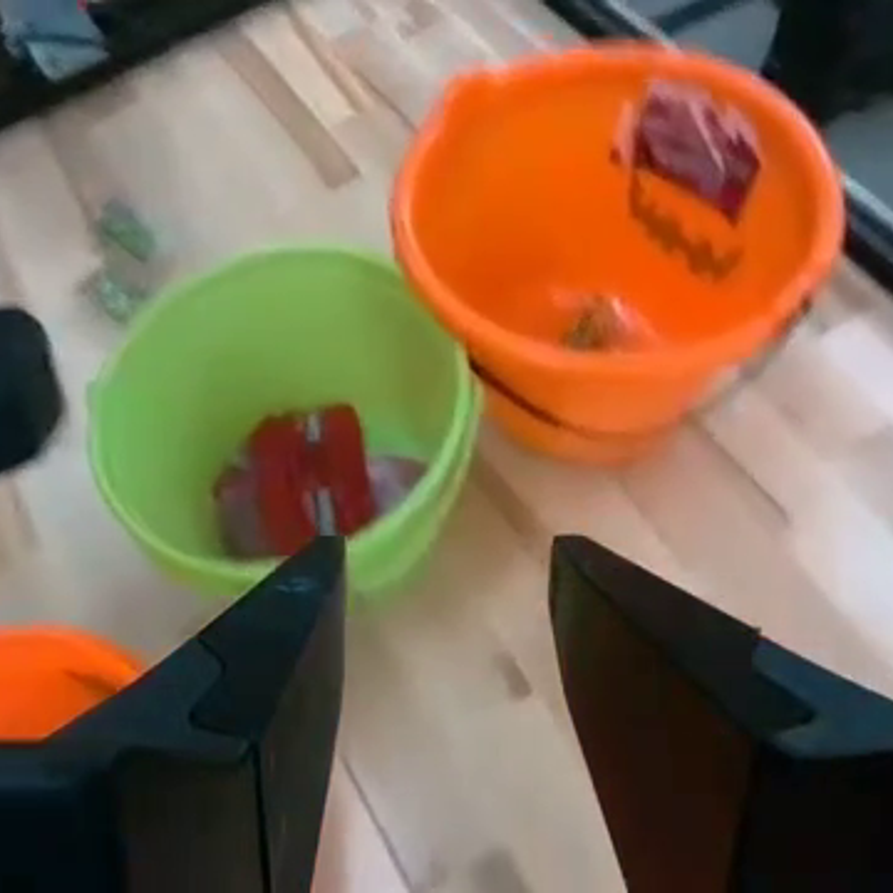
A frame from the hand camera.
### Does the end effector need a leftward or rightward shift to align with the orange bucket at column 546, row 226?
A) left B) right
B) right

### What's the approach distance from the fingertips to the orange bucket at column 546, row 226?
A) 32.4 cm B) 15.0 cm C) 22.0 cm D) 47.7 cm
A) 32.4 cm

